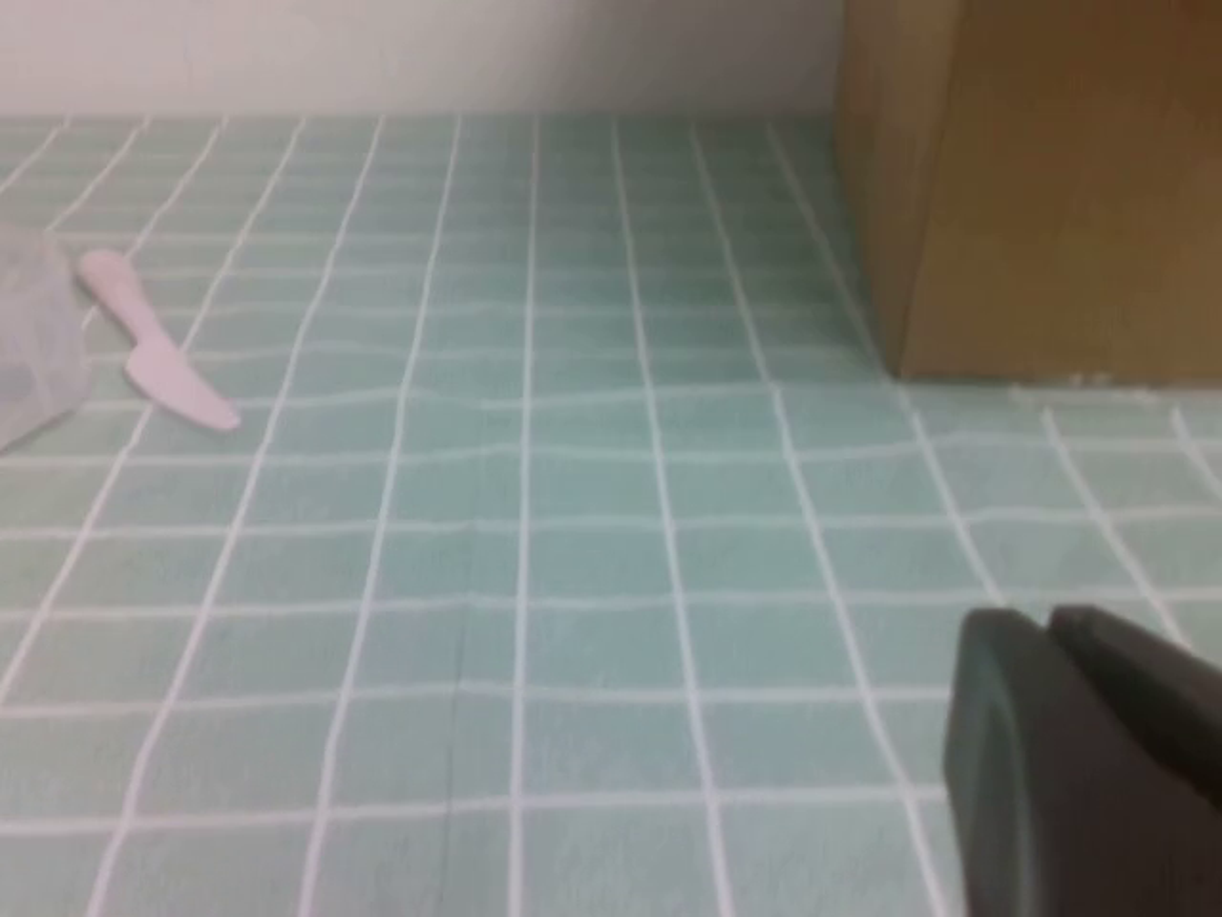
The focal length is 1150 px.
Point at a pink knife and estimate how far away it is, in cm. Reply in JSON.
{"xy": [151, 363], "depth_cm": 46.6}
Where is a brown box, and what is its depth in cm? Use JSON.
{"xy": [1032, 170], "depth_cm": 39.8}
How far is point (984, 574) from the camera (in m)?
0.355
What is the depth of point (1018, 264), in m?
0.418
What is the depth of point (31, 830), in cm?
28.0
